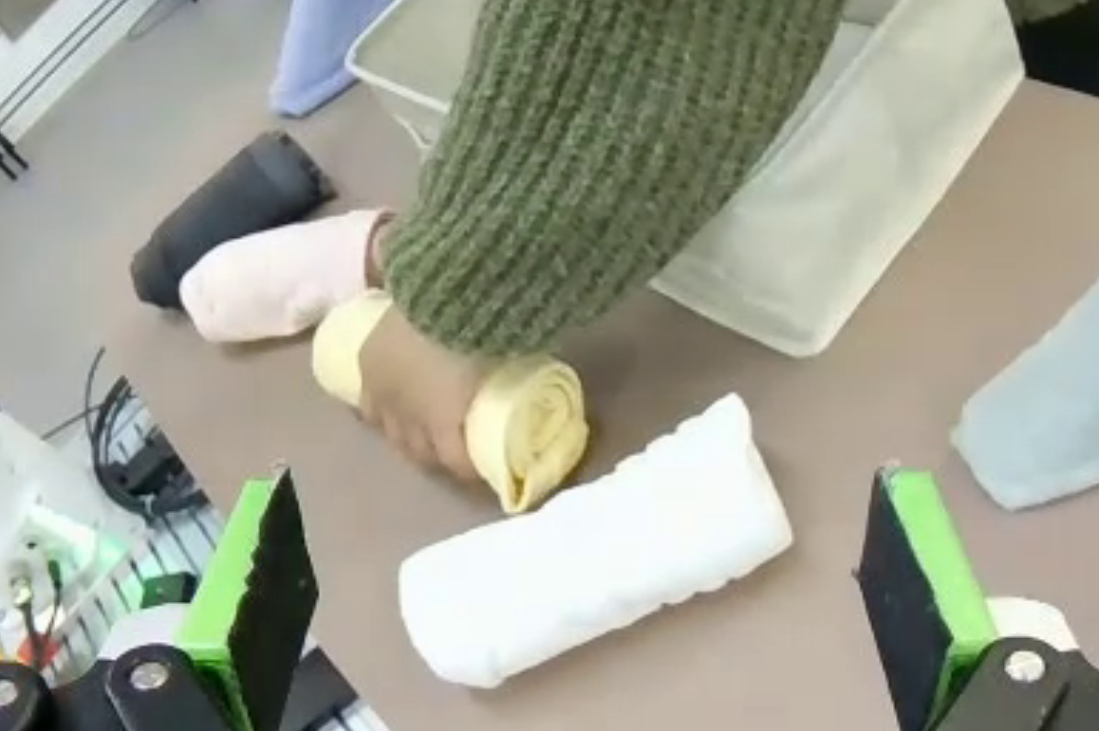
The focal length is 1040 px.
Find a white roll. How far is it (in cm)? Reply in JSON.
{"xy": [593, 578], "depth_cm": 50.3}
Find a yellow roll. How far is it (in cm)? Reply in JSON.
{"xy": [528, 428], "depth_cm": 59.0}
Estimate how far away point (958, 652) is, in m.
0.098
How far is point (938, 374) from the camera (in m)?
0.564
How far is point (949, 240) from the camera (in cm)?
62.0
